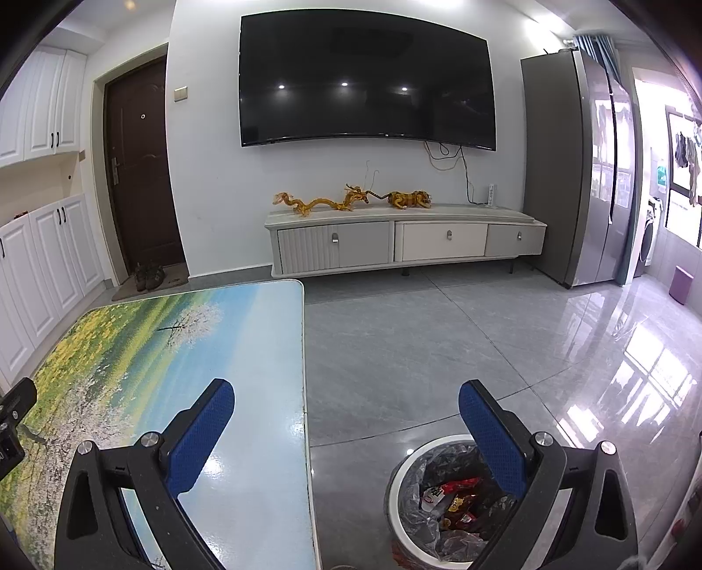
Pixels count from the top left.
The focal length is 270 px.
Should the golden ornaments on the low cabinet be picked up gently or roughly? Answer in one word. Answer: Gently
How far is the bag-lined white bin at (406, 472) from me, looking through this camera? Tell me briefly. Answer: Somewhere near 14.1 in.
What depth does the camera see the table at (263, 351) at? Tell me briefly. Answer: 12.9 in, roughly.
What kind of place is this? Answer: A living room at home
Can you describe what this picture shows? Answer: A two-fingered gripper with blue pads is held over a home interior with a scenic-patterned table, a lined waste bin, a wall-mounted TV above a low cabinet, and a tall grey fridge.
